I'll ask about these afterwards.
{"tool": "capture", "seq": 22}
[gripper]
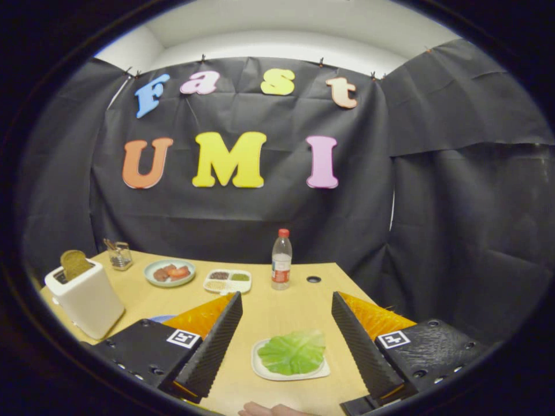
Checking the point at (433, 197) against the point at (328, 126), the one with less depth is the point at (433, 197).
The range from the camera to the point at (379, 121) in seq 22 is 85.3 cm.
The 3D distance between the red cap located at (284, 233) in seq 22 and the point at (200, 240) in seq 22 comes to 50.8 cm.
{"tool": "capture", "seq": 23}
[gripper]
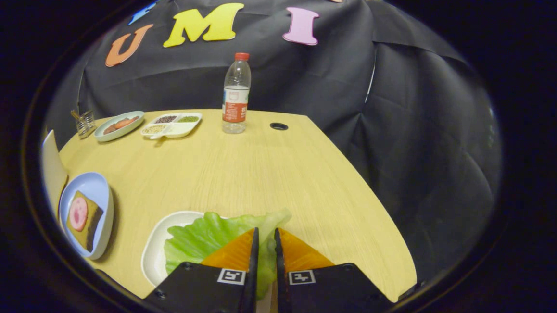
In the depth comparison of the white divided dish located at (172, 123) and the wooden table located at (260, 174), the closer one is the wooden table.
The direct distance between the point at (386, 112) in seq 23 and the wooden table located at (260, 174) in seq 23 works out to 66.9 cm.
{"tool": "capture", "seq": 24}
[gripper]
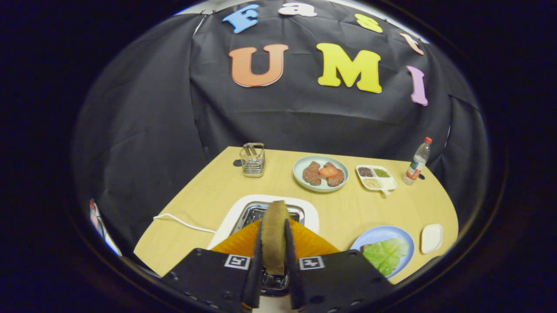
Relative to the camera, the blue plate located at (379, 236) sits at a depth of 23.2 cm.
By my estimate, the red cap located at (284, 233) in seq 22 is 56.5 cm from the camera.
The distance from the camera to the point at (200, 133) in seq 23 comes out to 38.2 cm.
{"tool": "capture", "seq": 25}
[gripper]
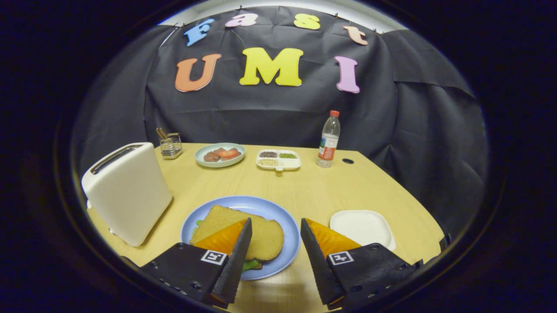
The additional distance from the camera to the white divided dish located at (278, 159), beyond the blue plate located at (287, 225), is 30.5 cm.
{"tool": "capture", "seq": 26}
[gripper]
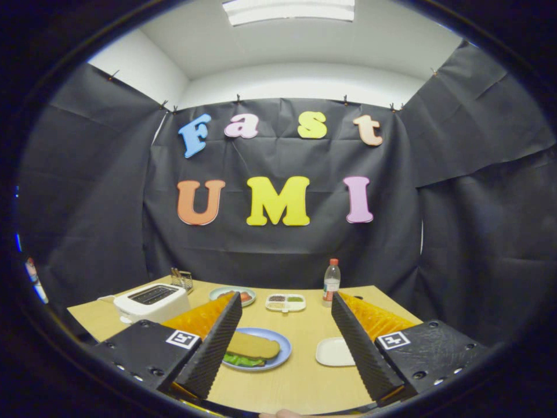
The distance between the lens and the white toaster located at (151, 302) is 31.4 cm.
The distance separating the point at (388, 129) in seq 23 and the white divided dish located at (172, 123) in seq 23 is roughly 84.0 cm.
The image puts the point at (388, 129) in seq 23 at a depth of 56.6 cm.
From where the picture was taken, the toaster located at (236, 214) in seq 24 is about 16.4 cm away.
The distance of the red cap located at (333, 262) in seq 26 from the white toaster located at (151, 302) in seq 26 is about 62.7 cm.
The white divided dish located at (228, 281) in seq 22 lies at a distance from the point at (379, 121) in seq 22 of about 118.5 cm.
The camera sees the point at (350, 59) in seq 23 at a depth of 56.8 cm.
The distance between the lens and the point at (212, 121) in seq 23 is 45.6 cm.
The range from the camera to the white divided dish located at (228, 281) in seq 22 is 57.7 cm.
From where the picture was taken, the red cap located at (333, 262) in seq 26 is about 65.9 cm away.
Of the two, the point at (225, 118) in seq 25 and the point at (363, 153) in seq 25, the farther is the point at (363, 153) in seq 25.
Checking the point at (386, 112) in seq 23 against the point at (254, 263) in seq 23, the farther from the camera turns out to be the point at (386, 112) in seq 23.
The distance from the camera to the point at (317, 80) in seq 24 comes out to 57.2 cm.
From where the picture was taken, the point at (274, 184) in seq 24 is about 46.1 cm away.
